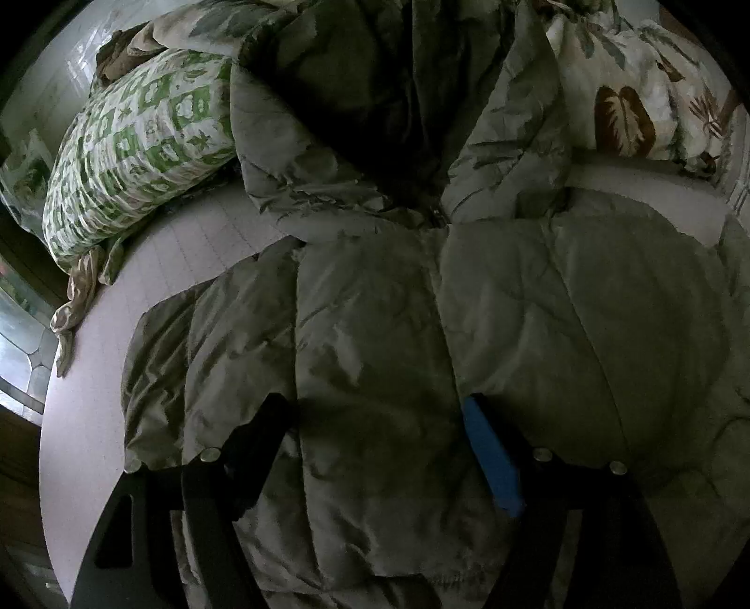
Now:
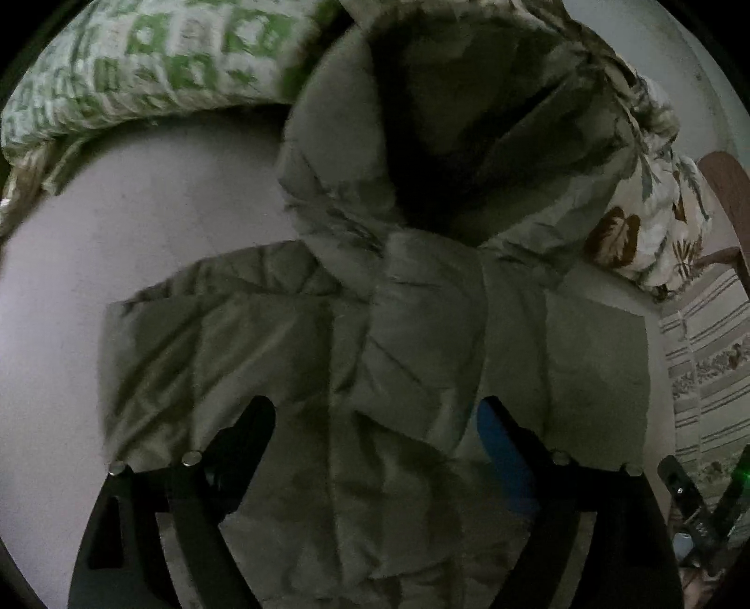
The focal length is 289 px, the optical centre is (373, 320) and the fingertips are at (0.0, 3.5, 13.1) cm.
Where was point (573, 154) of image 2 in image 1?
[488, 45]
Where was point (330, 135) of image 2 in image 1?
[258, 138]
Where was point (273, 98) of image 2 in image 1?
[227, 143]
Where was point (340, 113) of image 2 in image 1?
[256, 120]
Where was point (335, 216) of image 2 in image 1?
[299, 197]
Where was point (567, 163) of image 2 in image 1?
[491, 59]
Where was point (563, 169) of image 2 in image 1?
[493, 68]
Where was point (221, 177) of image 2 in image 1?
[231, 223]
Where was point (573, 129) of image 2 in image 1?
[463, 22]
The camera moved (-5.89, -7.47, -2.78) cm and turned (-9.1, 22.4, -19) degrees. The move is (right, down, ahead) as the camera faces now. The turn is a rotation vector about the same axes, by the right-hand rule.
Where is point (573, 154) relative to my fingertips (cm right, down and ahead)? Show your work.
In image 1: (488, 45)
Lens distortion: too large to triangulate
Depth by eye ≈ 17.6 cm
Right of the camera ≈ 17.6 cm
Down from the camera ≈ -14.6 cm
Offset = (right, down, depth) - fingertips = (17.6, -14.6, 17.6) - (0.0, 3.5, 13.1) = (17.6, -18.1, 4.5) cm
Between the fingers? no
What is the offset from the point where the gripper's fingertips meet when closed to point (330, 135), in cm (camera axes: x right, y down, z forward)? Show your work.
In image 1: (258, 138)
Lens distortion: too large to triangulate
Depth by eye ≈ 15.0 cm
Right of the camera ≈ -2.7 cm
Down from the camera ≈ -11.5 cm
Offset = (right, down, depth) - fingertips = (-2.7, -11.5, 15.0) - (0.0, 3.5, 13.1) = (-2.7, -15.0, 1.9) cm
Between the fingers? no
